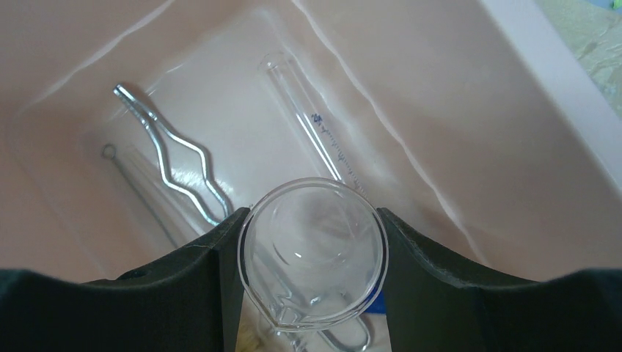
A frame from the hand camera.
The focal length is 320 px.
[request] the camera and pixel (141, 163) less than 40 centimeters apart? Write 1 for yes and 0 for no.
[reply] 1
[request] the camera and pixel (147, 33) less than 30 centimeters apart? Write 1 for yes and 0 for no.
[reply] 1
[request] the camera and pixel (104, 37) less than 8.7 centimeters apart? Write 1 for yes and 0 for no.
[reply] 0
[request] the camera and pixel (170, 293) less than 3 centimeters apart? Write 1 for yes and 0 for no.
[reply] 0
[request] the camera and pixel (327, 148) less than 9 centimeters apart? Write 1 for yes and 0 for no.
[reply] 0
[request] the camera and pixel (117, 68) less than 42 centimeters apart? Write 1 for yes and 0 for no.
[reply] 1
